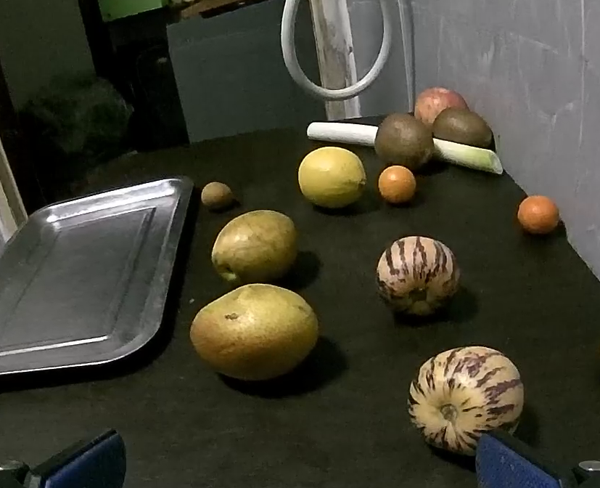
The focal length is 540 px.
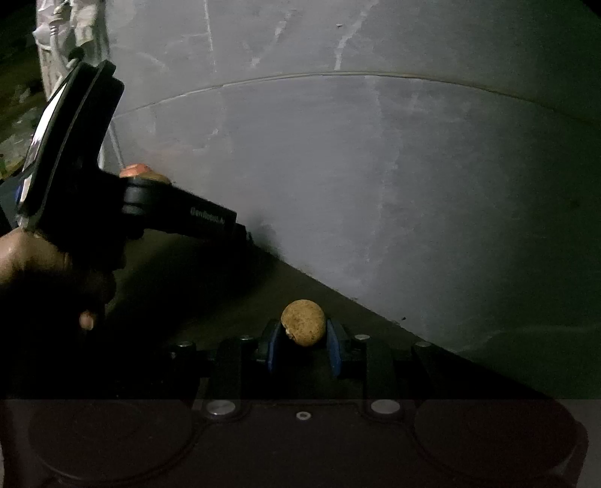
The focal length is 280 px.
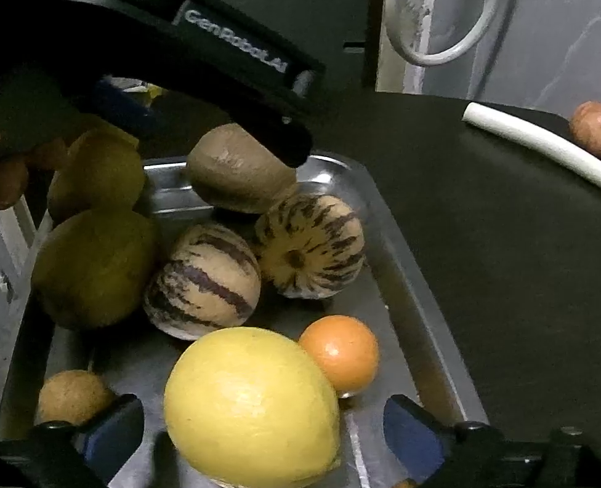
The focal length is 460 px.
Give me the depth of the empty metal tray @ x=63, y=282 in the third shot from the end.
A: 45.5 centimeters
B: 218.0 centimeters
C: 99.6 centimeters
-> A
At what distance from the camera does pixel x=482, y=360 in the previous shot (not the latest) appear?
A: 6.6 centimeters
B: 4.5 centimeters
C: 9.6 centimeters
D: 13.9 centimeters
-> D
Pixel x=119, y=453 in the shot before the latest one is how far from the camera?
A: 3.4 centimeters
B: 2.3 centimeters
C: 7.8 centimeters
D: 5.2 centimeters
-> A
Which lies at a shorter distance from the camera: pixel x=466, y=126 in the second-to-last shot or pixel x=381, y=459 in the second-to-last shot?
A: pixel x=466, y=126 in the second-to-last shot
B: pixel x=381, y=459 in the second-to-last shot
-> B
